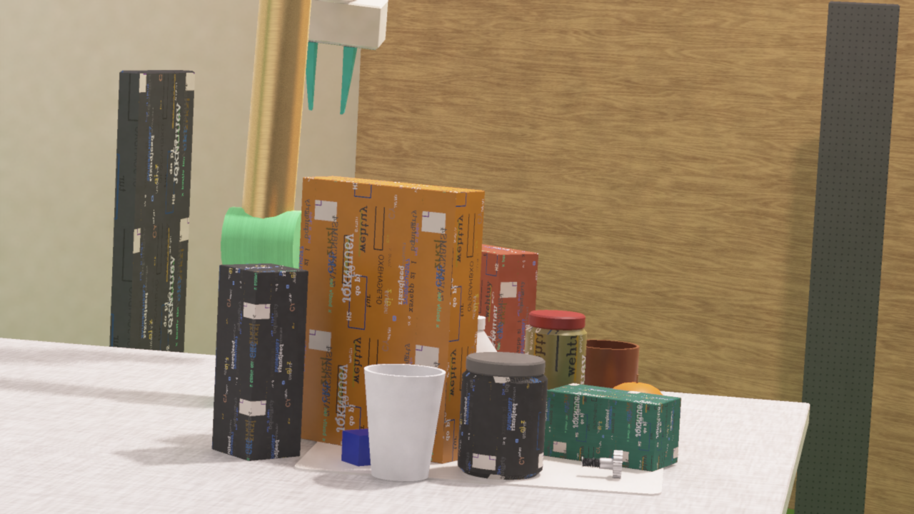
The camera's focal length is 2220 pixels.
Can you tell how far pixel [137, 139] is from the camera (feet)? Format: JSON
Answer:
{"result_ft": 13.7}
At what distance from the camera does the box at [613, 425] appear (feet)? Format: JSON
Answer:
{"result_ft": 7.8}
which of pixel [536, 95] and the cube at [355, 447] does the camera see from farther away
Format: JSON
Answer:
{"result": "pixel [536, 95]"}
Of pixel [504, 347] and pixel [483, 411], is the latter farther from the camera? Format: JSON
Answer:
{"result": false}
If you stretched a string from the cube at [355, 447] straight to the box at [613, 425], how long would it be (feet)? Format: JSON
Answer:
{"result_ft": 0.9}
